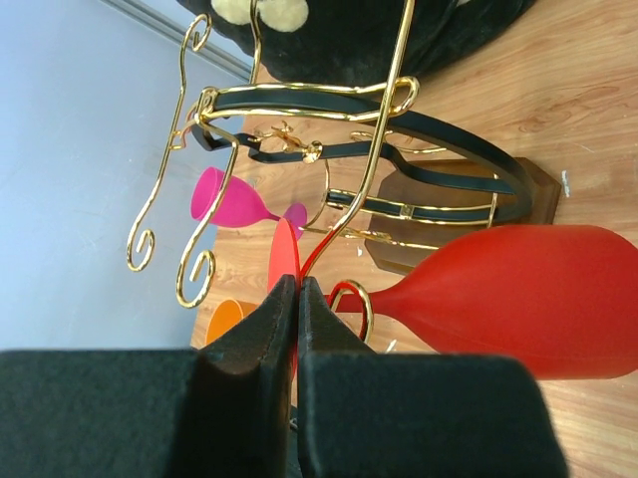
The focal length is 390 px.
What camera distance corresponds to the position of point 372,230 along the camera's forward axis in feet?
1.619

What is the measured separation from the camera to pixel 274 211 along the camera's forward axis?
72.3cm

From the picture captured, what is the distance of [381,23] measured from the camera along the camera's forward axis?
1.255ft

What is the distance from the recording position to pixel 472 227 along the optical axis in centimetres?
38.8

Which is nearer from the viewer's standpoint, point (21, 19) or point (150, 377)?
point (150, 377)

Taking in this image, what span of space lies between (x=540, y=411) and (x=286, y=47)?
1.451 feet

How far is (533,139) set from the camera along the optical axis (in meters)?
0.375

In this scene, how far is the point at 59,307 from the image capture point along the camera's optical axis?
75.8 centimetres

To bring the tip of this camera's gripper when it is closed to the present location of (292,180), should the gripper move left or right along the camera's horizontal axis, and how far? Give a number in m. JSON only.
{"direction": "left", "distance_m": 0.036}

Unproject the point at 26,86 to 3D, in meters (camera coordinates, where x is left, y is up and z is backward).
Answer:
(0.553, 0.287, -0.732)

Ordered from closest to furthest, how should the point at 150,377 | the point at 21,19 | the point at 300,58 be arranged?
the point at 150,377 → the point at 300,58 → the point at 21,19

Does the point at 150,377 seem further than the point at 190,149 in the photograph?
No

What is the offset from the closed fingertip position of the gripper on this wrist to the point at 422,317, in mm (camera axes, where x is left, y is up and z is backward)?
(-54, -17, -25)

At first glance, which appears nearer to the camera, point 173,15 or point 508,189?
point 508,189

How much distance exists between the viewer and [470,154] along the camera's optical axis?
0.704 feet

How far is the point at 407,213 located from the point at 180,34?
768 millimetres

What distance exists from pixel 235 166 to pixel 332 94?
749 mm

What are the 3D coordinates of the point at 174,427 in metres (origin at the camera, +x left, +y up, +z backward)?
(0.011, -0.015, -0.031)

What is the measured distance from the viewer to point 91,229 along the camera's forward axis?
795 millimetres

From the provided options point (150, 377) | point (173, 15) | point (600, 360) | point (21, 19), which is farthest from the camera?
point (173, 15)

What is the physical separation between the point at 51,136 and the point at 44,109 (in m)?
0.054

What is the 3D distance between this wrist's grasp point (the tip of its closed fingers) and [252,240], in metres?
0.622

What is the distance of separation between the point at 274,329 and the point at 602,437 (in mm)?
313

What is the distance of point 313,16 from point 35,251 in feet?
2.269

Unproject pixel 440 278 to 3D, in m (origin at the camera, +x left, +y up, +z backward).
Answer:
(-0.057, -0.019, -0.177)

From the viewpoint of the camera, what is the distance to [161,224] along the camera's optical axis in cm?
88.4

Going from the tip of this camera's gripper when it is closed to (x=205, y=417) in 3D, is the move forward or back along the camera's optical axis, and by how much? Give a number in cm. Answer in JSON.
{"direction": "back", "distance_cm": 11.1}
